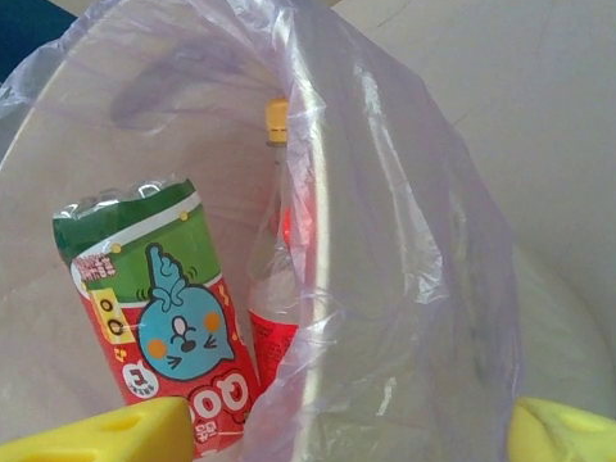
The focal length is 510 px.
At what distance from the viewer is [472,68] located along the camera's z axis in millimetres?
447

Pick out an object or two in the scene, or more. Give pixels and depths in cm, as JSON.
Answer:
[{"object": "green-and-red bottle", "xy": [153, 306], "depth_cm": 20.8}]

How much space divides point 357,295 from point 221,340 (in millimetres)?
147

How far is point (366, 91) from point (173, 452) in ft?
0.250

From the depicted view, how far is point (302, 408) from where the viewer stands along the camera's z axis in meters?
0.079

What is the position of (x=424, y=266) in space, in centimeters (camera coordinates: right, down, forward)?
(2.2, 0.7, 9.3)

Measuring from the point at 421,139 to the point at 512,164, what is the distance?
318mm

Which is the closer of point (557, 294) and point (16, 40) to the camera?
point (557, 294)

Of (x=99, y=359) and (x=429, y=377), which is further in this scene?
(x=99, y=359)

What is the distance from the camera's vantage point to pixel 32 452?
7.3cm

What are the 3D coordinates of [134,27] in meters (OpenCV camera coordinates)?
(-0.074, -0.087, 0.223)

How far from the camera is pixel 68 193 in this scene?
280 mm

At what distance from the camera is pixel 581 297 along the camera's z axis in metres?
0.329

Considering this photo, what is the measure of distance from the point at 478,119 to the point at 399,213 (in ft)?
1.207

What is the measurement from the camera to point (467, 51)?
0.456m

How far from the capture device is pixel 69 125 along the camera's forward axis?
0.263m

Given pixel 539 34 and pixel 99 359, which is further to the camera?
pixel 539 34

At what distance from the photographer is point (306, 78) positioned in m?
0.100
